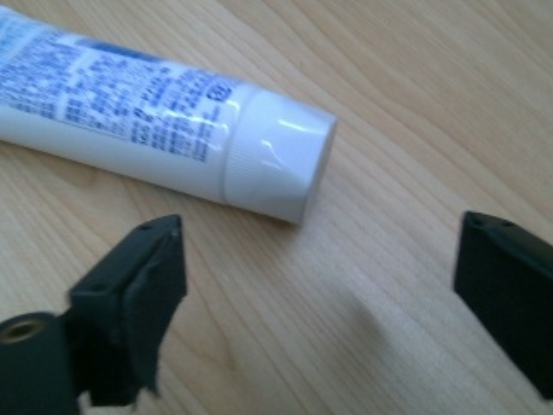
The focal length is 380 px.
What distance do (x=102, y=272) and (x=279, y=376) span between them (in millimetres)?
72

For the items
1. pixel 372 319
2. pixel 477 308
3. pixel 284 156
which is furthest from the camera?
pixel 372 319

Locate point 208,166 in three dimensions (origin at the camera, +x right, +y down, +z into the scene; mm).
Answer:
(-20, -12, 110)

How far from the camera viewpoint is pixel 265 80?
0.167m

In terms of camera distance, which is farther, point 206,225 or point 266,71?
point 266,71

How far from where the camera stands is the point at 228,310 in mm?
125

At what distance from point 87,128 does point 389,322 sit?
116mm

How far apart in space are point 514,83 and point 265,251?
0.504 ft

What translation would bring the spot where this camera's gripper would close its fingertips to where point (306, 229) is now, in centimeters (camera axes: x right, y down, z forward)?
(-0.2, 0.2, 2.8)

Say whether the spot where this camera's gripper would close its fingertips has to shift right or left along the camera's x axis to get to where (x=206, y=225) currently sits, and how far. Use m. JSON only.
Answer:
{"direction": "left", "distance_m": 0.038}

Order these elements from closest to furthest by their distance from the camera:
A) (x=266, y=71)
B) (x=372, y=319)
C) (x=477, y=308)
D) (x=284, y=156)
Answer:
1. (x=477, y=308)
2. (x=284, y=156)
3. (x=372, y=319)
4. (x=266, y=71)

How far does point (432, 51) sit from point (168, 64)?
5.36 inches

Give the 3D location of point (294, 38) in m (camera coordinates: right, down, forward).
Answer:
(0.009, -0.081, 0.180)

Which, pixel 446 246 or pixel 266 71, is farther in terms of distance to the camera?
pixel 266 71

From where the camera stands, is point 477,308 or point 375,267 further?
point 375,267

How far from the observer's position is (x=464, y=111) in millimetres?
172

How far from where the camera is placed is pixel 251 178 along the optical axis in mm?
110

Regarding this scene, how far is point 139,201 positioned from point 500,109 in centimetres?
16.7

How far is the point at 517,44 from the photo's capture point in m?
0.196

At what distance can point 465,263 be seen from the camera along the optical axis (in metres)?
0.089

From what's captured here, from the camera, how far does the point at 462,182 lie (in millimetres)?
155

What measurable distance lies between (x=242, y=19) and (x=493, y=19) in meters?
0.139

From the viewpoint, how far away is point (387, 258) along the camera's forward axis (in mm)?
138

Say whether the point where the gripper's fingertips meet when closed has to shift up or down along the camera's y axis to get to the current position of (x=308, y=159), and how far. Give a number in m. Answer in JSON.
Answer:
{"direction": "up", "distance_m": 0.020}

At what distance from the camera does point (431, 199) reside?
150 mm

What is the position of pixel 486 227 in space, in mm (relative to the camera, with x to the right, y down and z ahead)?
(47, 4, 83)

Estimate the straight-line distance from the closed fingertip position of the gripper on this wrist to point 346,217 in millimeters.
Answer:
34
